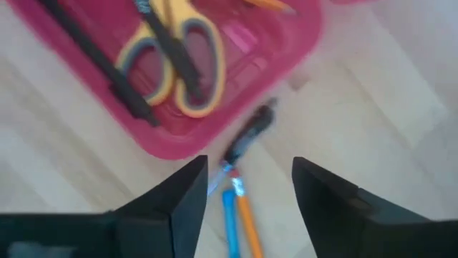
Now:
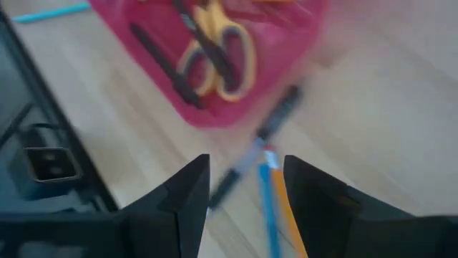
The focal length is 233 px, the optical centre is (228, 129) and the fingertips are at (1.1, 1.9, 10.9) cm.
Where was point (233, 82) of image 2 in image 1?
[198, 91]
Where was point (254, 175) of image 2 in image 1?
[218, 204]
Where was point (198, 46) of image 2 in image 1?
[150, 34]
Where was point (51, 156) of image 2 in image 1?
out of view
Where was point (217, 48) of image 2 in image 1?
[176, 41]
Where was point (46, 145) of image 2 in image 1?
out of view
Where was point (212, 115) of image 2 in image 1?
[169, 135]
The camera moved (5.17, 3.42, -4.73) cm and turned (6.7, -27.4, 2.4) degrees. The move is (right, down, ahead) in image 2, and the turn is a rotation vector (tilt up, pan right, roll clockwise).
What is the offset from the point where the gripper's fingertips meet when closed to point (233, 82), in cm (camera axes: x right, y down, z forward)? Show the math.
In image 1: (198, 91)
Lens distortion: small
Without the rotation = (198, 91) rotated by (-6.7, 27.4, -2.4) degrees = (312, 117)
Shift in x = 312 - 233 = 79 px
Pixels from centre = 312 - 228 = 84 px
Depth = (focal length * move right - pixels from centre * move ahead) / shift = (233 * 5.17 - 84 * (-4.73)) / 79 = (1204.61 - (-397.32)) / 79 = 1601.93 / 79 = 20.3 cm
Right of the camera = (x - centre x) * depth / focal length = (233 - 228) * 20.3 / 233 = 0.4 cm
Down from the camera = (y - centre y) * depth / focal length = (82 - 129) * 20.3 / 233 = -4.1 cm
Offset = (right, down, depth) - fingertips = (0.4, -4.1, 20.3) - (1.1, 1.9, 10.9) = (-0.7, -6.0, 9.4) cm
Is that point where the fingertips would close? no
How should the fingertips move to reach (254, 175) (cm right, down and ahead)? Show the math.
In image 1: (218, 204)
Lens distortion: small
Without the rotation = (218, 204) rotated by (-6.7, 27.4, -2.4) degrees = (344, 244)
Shift in x = 344 - 254 = 90 px
Pixels from centre = 344 - 228 = 116 px
Depth = (focal length * move right - pixels from centre * move ahead) / shift = (233 * 5.17 - 116 * (-4.73)) / 90 = (1204.61 - (-548.68)) / 90 = 1753.29 / 90 = 19.5 cm
Right of the camera = (x - centre x) * depth / focal length = (254 - 228) * 19.5 / 233 = 2.2 cm
Down from the camera = (y - centre y) * depth / focal length = (175 - 129) * 19.5 / 233 = 3.8 cm
Offset = (right, down, depth) - fingertips = (2.2, 3.8, 19.5) - (1.1, 1.9, 10.9) = (1.1, 1.9, 8.6) cm
Is that point where the fingertips would close? no
